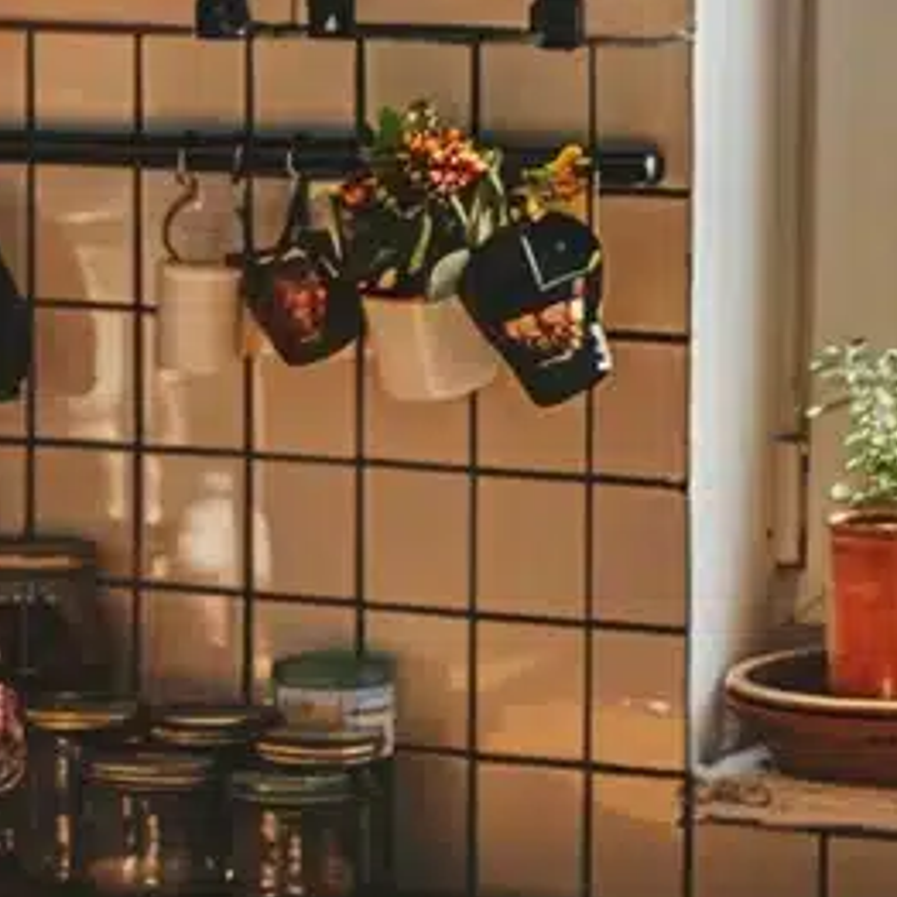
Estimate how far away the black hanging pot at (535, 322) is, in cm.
266.8
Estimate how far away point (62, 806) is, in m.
2.775
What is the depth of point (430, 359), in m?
2.691
